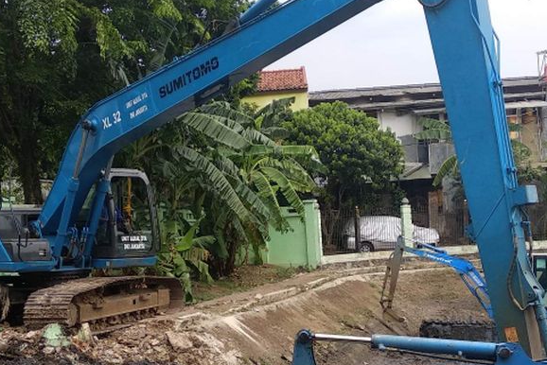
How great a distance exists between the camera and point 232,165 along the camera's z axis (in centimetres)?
1649

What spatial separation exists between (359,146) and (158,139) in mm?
10671

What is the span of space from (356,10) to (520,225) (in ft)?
8.82

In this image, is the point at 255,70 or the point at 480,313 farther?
the point at 480,313

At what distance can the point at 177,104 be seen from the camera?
899 centimetres

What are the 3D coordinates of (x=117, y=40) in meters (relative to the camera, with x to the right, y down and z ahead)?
(-2.40, -2.18, 12.94)

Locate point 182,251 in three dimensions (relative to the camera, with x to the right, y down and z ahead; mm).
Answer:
(-1710, 1290, 15358)

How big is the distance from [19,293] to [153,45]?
5.86 metres

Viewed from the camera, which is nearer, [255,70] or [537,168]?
[255,70]

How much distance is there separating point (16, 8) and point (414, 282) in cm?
1187

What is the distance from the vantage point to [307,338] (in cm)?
385

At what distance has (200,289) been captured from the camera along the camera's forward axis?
16.6m

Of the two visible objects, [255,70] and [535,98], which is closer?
[255,70]

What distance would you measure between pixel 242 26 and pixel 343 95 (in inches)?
1012

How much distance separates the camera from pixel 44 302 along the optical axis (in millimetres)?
9850

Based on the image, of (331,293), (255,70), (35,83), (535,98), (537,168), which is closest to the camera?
(255,70)

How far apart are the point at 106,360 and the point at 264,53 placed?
12.8 feet

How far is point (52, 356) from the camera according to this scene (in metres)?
8.65

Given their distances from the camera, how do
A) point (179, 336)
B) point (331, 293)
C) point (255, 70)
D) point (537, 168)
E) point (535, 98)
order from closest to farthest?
point (255, 70)
point (179, 336)
point (331, 293)
point (537, 168)
point (535, 98)

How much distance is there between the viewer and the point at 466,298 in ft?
65.6

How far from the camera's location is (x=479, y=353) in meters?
3.84

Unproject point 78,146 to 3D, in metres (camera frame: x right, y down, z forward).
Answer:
(-2.44, -0.45, 10.38)

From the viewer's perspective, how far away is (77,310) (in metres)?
10.2
